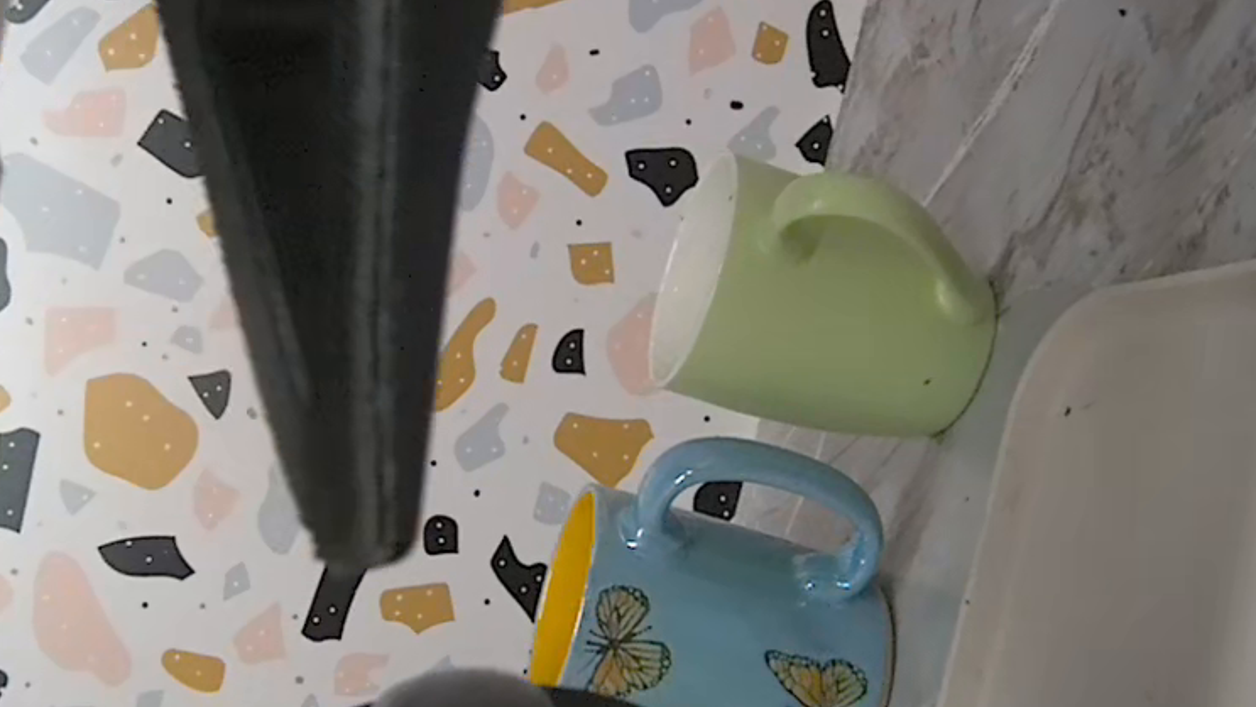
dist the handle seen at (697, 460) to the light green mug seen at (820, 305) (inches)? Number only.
2.5
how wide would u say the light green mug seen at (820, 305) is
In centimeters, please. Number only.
11.8
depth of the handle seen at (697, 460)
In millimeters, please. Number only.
377
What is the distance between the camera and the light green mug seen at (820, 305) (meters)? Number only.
0.376
